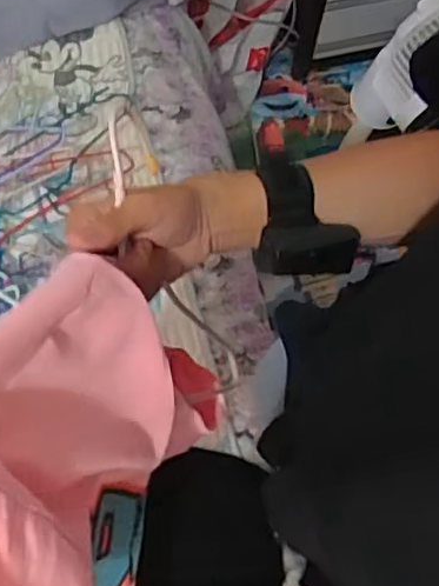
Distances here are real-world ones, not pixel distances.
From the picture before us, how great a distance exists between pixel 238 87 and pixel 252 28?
16.8cm

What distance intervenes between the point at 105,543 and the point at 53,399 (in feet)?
0.62

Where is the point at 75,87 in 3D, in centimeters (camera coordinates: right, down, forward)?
(-23.8, -34.1, 113.0)

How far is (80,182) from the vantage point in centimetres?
103.5

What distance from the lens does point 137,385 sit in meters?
0.40

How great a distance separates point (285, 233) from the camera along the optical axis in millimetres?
471

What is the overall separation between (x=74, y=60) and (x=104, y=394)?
0.90 metres

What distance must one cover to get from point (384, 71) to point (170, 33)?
441 millimetres

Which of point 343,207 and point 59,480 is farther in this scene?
point 343,207

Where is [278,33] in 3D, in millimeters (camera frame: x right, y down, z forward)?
(133, -587, 1522)

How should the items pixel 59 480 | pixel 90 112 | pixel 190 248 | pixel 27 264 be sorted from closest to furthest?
pixel 59 480 → pixel 190 248 → pixel 27 264 → pixel 90 112

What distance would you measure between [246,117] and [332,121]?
0.21m

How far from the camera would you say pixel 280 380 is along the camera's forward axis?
0.84 meters

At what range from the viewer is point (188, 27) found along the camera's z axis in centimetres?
122.1

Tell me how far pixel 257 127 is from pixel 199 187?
47.01 inches

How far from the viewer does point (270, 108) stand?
1.63m

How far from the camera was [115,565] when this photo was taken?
0.52 meters

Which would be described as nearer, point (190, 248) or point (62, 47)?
point (190, 248)

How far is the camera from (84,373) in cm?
37.2

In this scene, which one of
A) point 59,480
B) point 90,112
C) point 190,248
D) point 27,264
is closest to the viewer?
point 59,480

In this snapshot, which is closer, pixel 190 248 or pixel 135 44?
pixel 190 248

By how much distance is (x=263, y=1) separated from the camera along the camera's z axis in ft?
5.01

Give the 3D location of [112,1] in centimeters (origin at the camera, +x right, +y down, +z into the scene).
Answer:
(-18.3, -49.6, 114.7)
